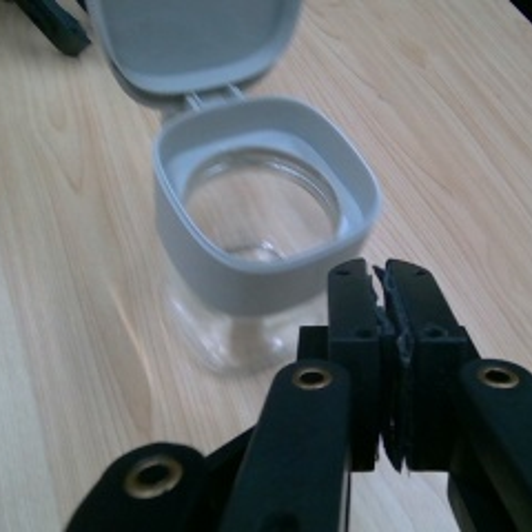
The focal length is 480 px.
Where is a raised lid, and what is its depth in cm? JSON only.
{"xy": [189, 38], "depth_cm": 18.1}
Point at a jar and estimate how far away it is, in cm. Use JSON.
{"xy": [256, 242], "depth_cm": 28.4}
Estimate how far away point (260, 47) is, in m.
0.196
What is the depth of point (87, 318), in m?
0.236
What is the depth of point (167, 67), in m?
0.183
